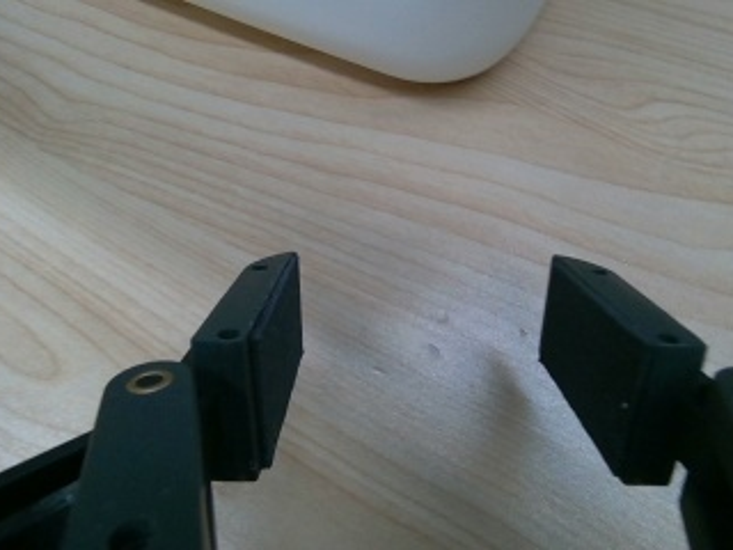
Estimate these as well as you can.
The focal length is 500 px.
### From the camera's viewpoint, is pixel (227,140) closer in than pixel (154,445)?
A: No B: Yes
A

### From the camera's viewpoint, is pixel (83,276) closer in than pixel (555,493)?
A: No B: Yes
A

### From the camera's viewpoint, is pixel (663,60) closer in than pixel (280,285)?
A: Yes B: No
B

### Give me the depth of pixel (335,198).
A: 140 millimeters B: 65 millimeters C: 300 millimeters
A

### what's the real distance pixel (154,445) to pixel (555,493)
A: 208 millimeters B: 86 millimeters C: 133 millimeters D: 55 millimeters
B

